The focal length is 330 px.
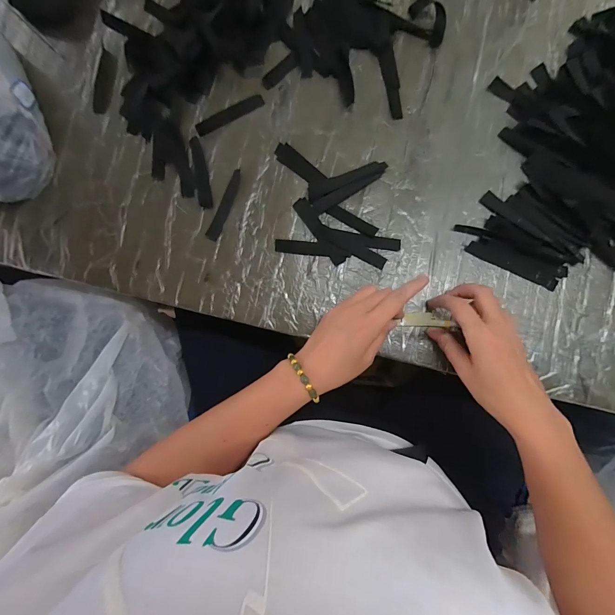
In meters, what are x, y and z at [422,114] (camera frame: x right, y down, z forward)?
(0.141, -0.237, 0.401)

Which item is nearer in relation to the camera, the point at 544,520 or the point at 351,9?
the point at 544,520

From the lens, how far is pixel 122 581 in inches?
6.25

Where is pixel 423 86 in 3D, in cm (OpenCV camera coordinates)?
(14.2, -27.2, 40.2)

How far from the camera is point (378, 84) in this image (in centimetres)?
40.8

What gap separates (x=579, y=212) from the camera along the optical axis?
364mm

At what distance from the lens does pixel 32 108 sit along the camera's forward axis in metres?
0.400

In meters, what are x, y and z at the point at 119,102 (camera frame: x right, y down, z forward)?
(-0.247, -0.269, 0.427)

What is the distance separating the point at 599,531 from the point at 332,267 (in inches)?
13.17

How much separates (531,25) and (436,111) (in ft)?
0.524

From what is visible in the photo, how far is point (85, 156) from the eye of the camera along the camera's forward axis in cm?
42.0

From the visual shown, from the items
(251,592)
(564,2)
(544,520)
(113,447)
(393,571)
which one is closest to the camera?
(251,592)

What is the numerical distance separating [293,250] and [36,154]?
0.344 metres

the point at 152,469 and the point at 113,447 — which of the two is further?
the point at 113,447

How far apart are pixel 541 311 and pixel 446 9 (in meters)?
0.390

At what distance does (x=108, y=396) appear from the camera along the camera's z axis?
384 mm

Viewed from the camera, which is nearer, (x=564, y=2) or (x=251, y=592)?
(x=251, y=592)

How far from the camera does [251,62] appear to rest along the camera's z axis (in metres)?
0.421

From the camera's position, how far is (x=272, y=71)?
0.419 meters

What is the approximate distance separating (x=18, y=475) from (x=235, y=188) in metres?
0.402

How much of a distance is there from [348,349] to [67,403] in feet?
1.111

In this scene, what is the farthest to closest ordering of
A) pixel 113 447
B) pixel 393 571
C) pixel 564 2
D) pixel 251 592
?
pixel 564 2, pixel 113 447, pixel 393 571, pixel 251 592

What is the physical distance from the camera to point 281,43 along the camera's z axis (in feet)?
1.373
